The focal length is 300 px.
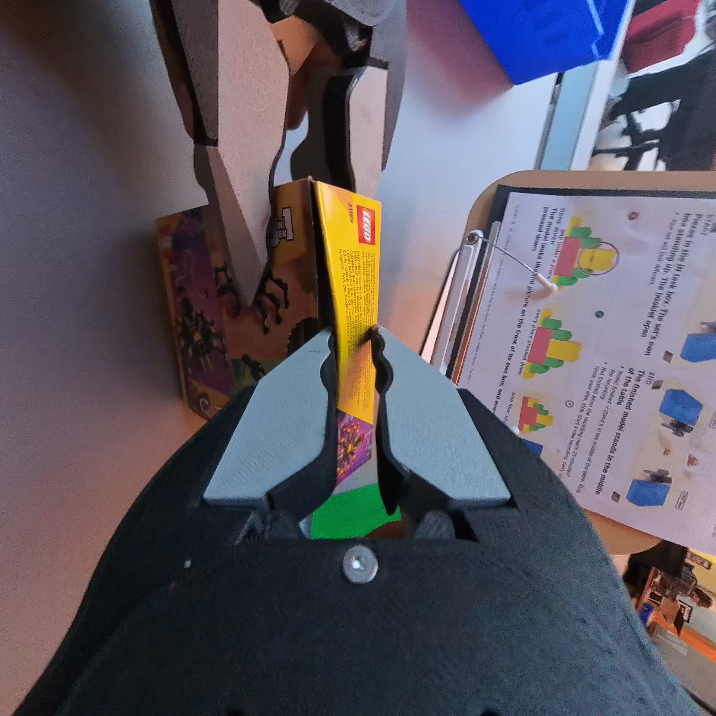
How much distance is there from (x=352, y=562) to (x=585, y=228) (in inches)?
13.58

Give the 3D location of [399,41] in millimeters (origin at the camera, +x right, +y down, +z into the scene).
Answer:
(18, -140, 133)

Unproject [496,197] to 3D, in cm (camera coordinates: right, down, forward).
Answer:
(14.0, -16.2, 30.4)

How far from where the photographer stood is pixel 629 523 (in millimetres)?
269

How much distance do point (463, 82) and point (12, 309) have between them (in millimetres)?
463

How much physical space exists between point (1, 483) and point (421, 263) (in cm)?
41.0

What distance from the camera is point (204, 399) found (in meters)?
0.213

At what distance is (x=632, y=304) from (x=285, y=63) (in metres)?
0.315

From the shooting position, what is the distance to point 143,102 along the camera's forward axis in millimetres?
194

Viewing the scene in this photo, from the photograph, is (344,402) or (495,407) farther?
(495,407)

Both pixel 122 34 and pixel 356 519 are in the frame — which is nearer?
pixel 122 34

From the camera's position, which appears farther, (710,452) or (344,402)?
(710,452)

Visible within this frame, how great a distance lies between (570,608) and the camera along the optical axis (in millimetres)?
45

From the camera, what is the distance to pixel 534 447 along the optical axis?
30.1cm

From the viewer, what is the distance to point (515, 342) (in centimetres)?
30.5

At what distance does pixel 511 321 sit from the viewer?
12.03 inches

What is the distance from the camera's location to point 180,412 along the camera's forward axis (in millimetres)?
251

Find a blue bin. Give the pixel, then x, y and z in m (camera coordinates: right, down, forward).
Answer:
(542, 35), at (0.193, -0.337, 0.314)
